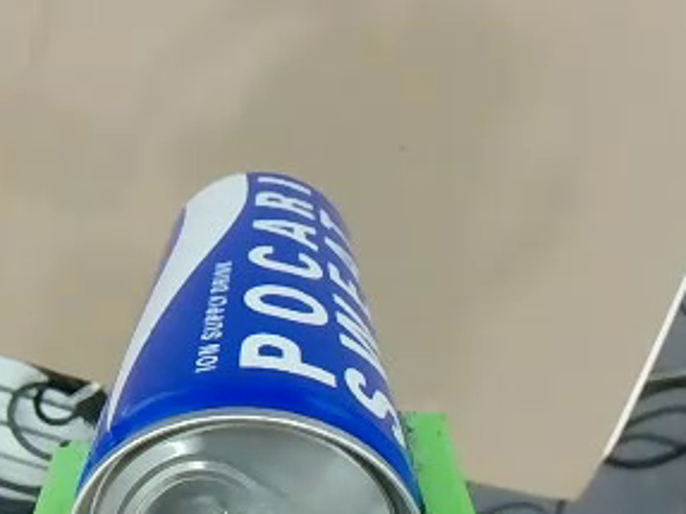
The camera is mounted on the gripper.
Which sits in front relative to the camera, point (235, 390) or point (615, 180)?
Closer: point (235, 390)
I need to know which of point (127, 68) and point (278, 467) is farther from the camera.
I think point (127, 68).
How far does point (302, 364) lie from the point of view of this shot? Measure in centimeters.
It's 12.5 cm away.
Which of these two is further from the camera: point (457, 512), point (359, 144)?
point (359, 144)
